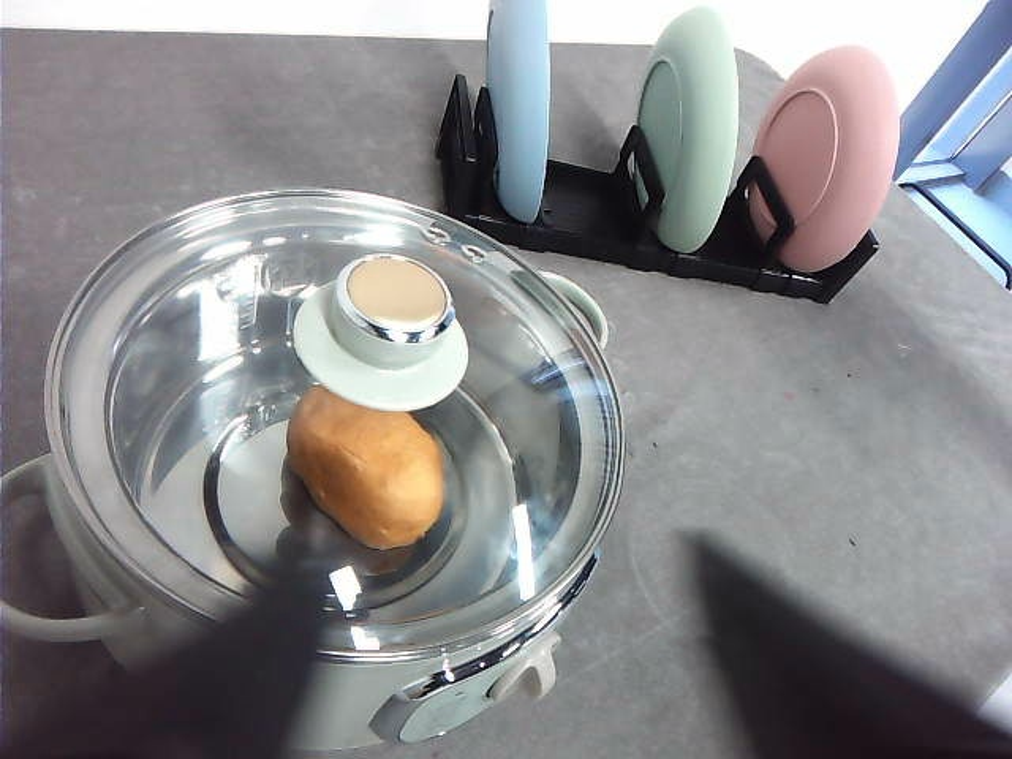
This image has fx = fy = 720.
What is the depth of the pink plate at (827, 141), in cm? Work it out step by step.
Real size: about 16.9 cm
Edges: (808, 61), (854, 245)
Apparent size = sqrt((854 - 808)^2 + (245 - 61)^2) = 190 px
Distance = focal length * real size / apparent size = 720 * 16.9 / 190 = 64.0 cm
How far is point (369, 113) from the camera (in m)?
0.69
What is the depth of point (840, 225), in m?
0.63
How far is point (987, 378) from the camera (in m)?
0.76
